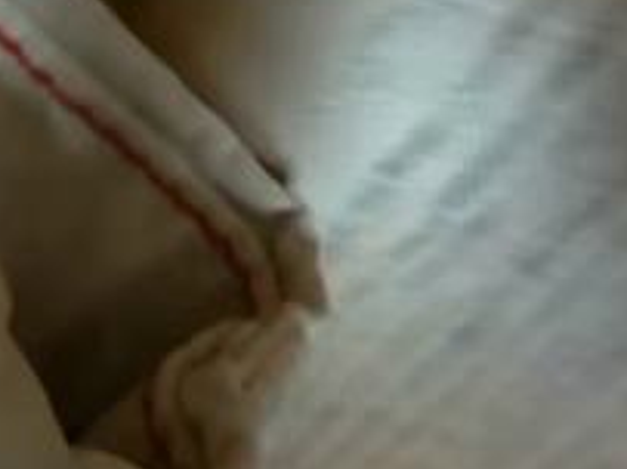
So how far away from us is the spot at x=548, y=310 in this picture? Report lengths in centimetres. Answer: Its depth is about 10.3 cm.
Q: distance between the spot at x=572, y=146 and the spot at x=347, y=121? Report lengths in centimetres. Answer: Somewhere around 2.0 cm.
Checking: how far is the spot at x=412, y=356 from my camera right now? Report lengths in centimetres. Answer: Around 10.3 cm.
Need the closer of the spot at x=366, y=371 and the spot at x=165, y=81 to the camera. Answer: I'd say the spot at x=165, y=81.
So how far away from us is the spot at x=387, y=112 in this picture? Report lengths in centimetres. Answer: That's 8.9 cm.
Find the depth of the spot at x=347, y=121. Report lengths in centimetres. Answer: Looks like 8.8 cm.
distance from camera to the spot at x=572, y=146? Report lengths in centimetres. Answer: 9.4 cm from the camera.
